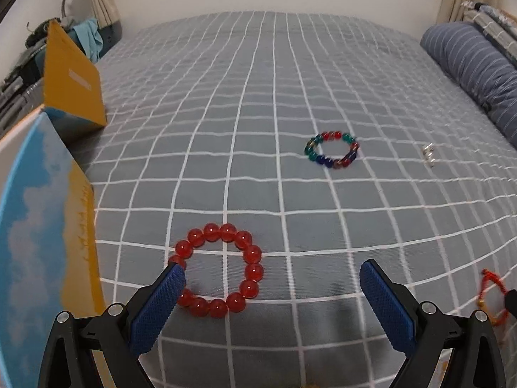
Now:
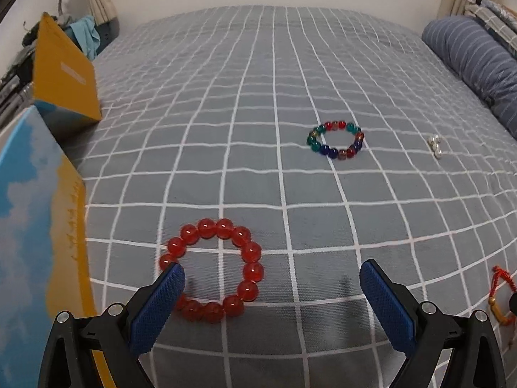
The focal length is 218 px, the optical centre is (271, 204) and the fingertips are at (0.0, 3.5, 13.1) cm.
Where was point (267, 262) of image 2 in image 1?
[267, 264]
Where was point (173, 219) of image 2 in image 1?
[180, 223]
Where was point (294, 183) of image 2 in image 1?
[292, 191]
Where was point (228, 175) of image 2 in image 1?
[231, 183]
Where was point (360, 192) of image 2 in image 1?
[354, 200]
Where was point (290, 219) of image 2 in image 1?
[288, 224]
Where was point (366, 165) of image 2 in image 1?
[360, 174]
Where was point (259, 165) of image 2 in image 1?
[260, 174]
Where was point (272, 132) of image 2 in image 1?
[272, 142]
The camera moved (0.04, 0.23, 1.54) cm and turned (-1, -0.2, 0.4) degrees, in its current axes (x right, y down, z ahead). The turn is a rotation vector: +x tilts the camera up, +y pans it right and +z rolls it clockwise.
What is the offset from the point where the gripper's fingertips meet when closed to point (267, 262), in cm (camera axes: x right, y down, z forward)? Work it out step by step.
Match in image 1: (267, 264)
Lens distortion: small
Without the rotation = (267, 264) rotated by (1, 0.2, -0.4) degrees = (268, 260)
Parallax in y = 260 − 262 = -2 px, too small to triangulate
Depth ≈ 14.3 cm
Right of the camera = (x − centre x) × depth ÷ focal length = (267 − 271) × 14.3 ÷ 218 = -0.3 cm
Down from the camera = (y − centre y) × depth ÷ focal length = (262 − 204) × 14.3 ÷ 218 = 3.8 cm
From the fingertips = (right, down, depth) − fingertips = (-0.3, 3.8, 14.3) − (0.0, 3.5, 13.1) = (-0.3, 0.3, 1.2) cm
Between the fingers? maybe
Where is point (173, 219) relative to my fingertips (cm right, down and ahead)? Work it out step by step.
Match in image 1: (180, 223)
Lens distortion: small
Without the rotation = (180, 223) rotated by (1, 0.2, -0.4) degrees = (181, 220)
Parallax in x = 181 − 173 = 8 px, too small to triangulate
Depth ≈ 15.8 cm
Right of the camera ≈ -7.6 cm
Down from the camera ≈ 1.1 cm
From the fingertips = (right, down, depth) − fingertips = (-7.6, 1.1, 15.8) − (0.0, 3.5, 13.1) = (-7.6, -2.4, 2.7) cm
Between the fingers? no
